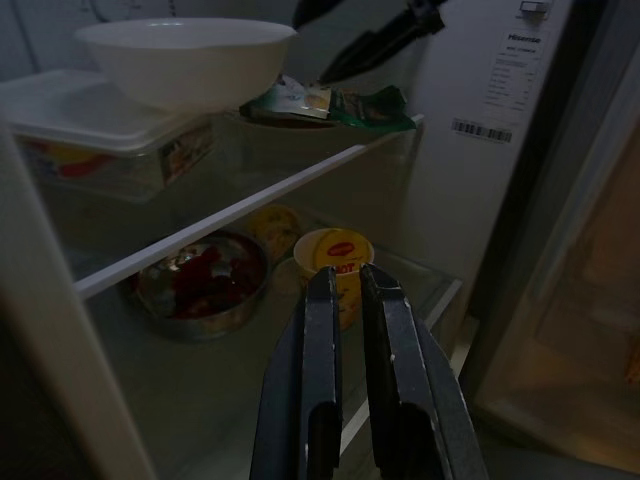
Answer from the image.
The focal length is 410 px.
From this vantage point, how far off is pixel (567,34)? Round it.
Looks like 0.38 m.
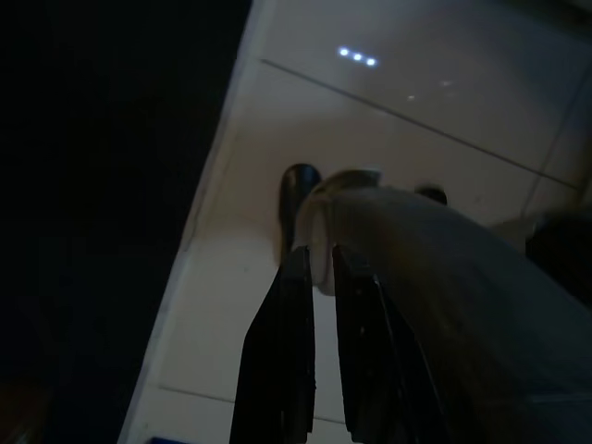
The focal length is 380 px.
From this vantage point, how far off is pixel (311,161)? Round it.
Looks like 0.61 m.
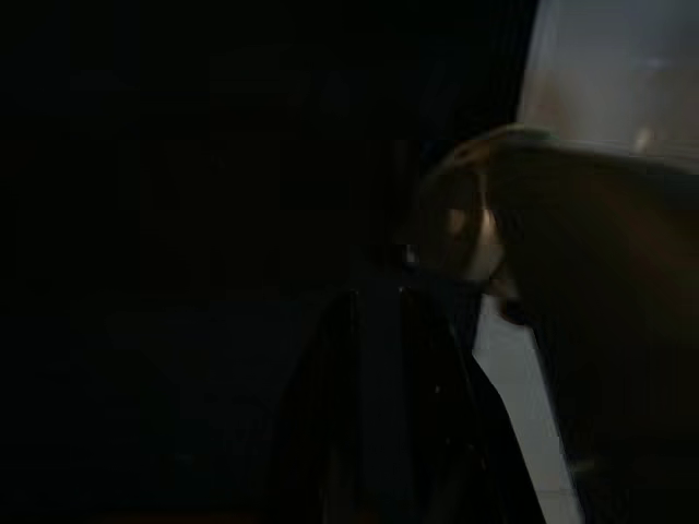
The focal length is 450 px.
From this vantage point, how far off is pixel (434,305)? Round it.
Looks like 0.09 m.
